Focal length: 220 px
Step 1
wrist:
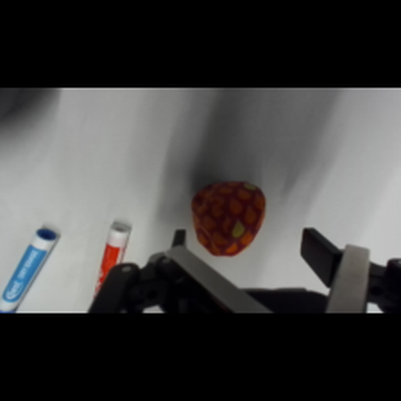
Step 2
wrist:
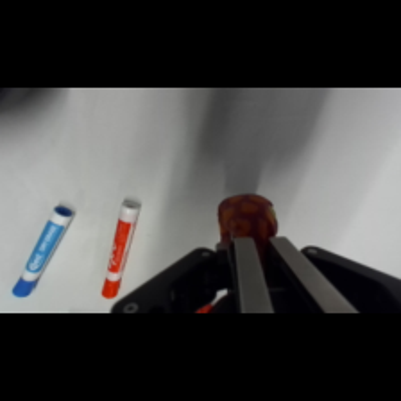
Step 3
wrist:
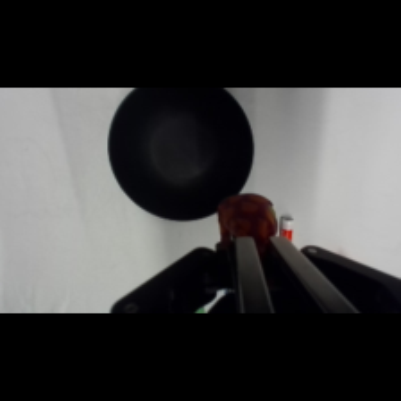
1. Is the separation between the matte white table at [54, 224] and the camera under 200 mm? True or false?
false
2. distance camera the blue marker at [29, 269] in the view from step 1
199 mm
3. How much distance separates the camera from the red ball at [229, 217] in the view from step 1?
158 mm
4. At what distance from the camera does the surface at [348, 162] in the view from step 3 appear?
335 mm
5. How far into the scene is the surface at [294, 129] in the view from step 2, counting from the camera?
207 mm
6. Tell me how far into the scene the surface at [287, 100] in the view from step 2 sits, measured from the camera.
198 mm
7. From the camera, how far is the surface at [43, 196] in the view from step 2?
215 mm
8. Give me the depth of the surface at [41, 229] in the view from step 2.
227 mm
